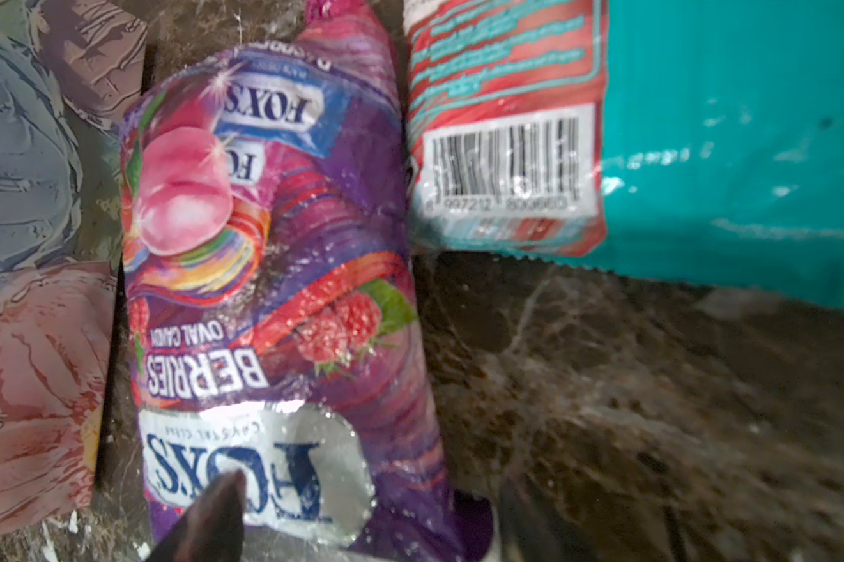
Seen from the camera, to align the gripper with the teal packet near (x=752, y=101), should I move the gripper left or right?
right
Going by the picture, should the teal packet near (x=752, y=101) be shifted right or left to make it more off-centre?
right
